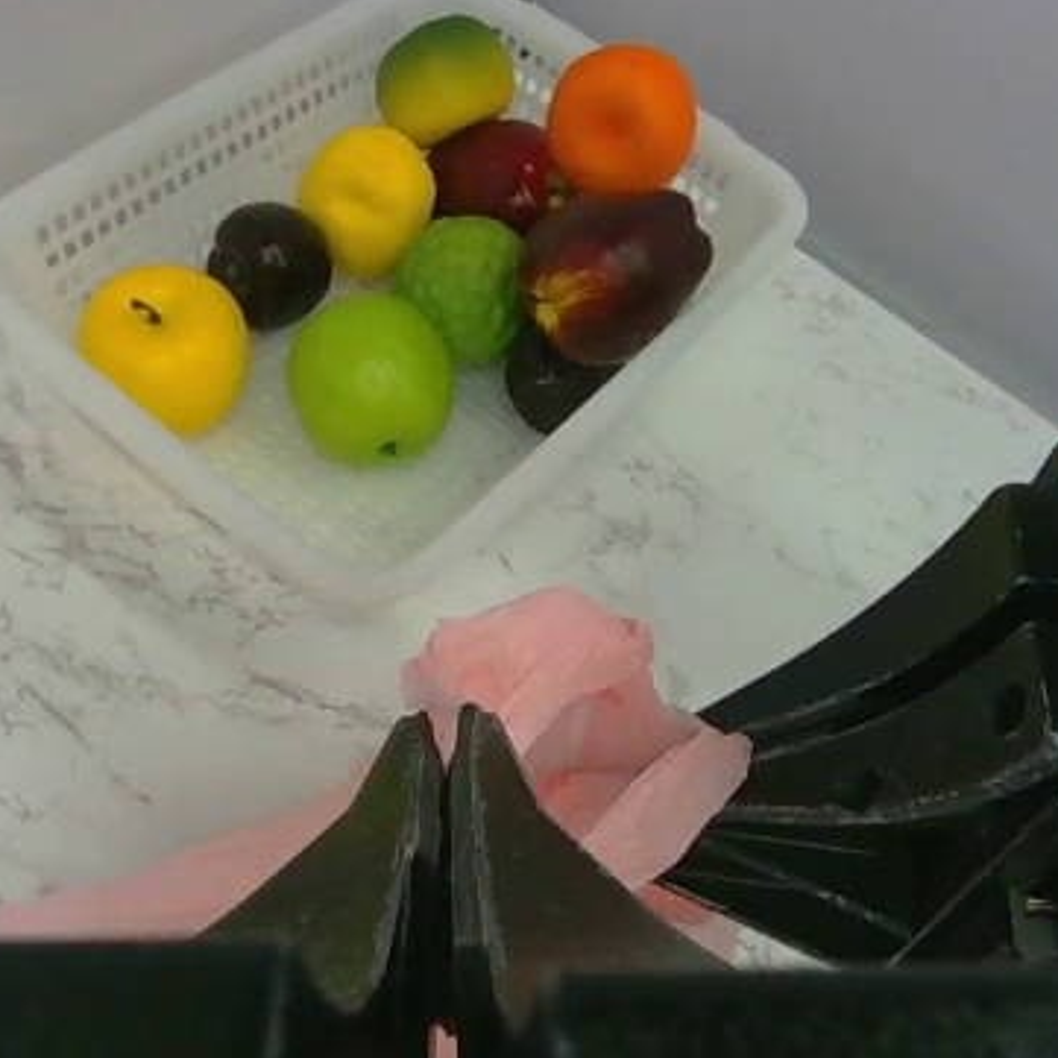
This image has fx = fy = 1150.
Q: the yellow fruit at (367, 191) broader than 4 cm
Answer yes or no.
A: yes
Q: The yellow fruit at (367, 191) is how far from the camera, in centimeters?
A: 59.4 cm
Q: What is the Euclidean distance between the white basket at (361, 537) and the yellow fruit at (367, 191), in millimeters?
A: 184 mm
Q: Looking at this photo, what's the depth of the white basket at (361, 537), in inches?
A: 22.1 in
